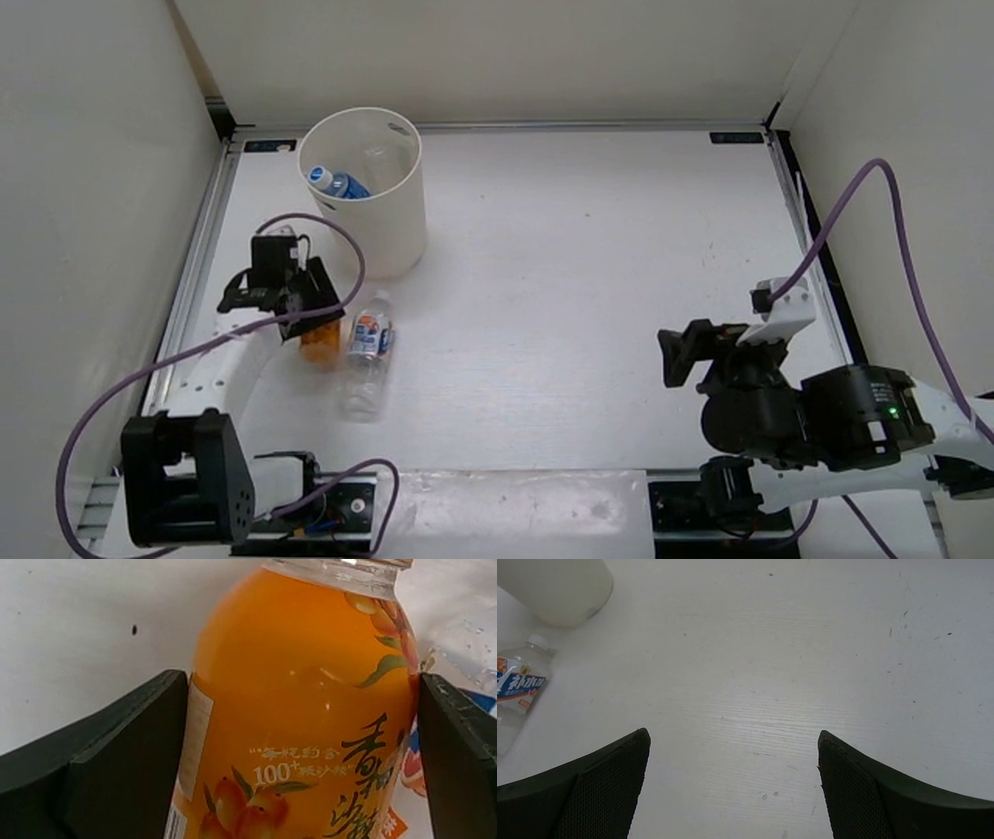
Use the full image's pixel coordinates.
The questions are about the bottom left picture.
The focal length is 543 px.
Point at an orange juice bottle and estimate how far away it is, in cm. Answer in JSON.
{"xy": [297, 633], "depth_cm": 12.3}
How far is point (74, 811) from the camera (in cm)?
8.3
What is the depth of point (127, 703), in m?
0.116
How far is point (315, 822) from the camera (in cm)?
12.5
